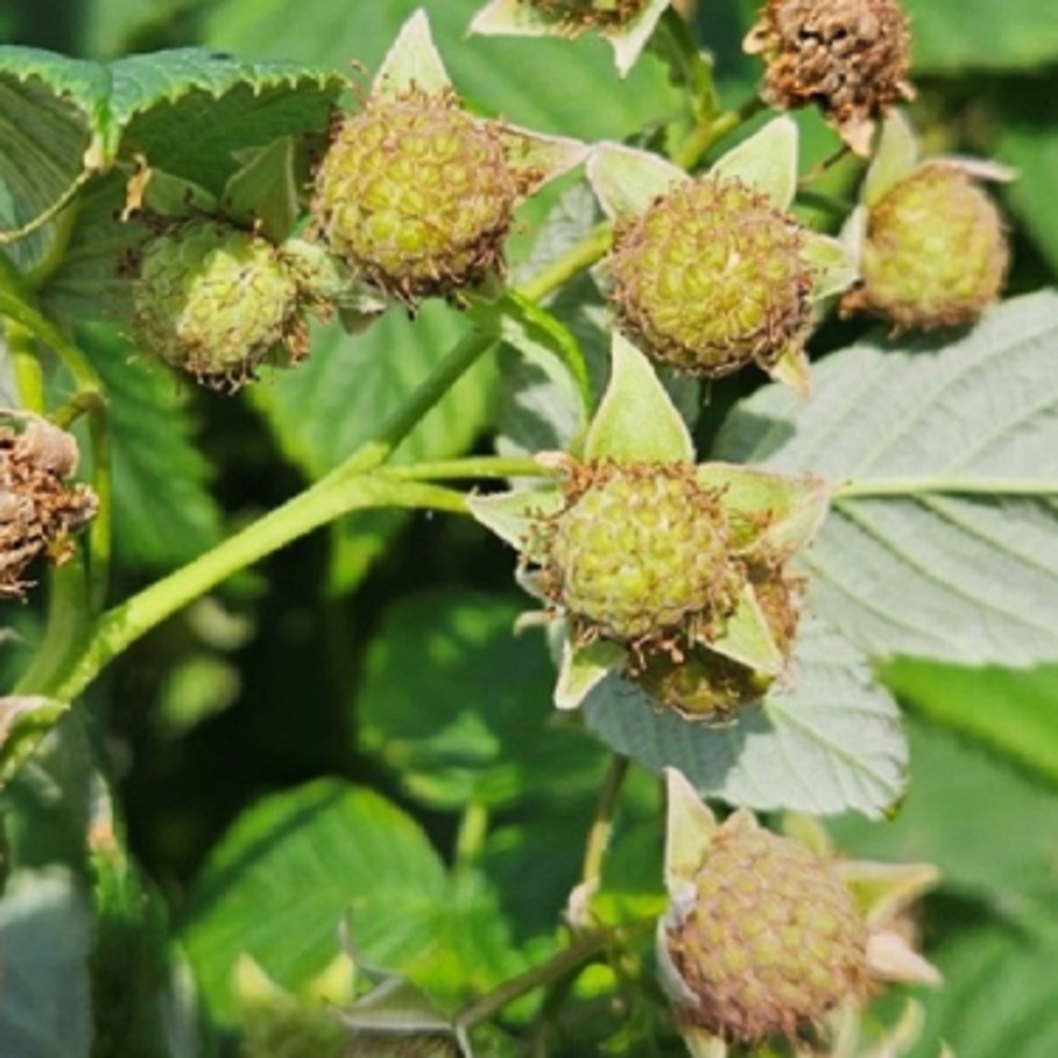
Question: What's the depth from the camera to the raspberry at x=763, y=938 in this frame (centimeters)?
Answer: I'd say 22 cm.

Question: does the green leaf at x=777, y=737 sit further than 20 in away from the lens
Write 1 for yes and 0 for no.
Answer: 0

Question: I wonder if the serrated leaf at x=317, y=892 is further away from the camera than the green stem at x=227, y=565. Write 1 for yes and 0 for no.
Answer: 1

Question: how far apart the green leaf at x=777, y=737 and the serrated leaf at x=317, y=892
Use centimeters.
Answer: Approximately 6 cm.

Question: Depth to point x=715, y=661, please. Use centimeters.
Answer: It's about 22 cm away.

